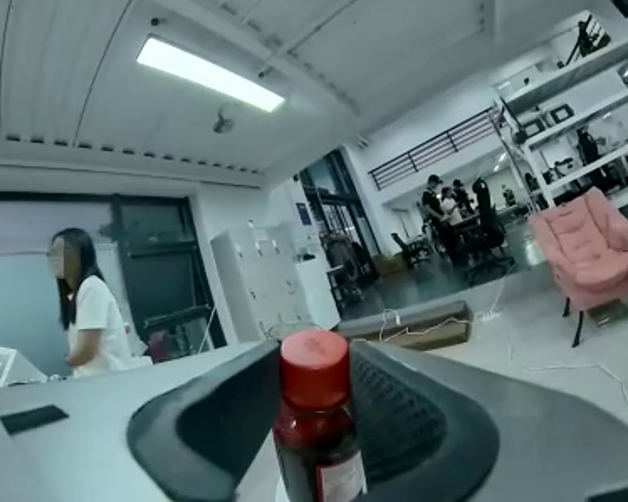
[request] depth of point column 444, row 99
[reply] 513.9 centimetres.
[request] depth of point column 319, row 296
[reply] 370.1 centimetres.
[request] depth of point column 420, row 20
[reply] 179.7 centimetres.
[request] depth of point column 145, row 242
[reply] 276.9 centimetres.
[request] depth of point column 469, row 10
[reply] 169.8 centimetres.
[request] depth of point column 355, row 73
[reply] 240.2 centimetres.
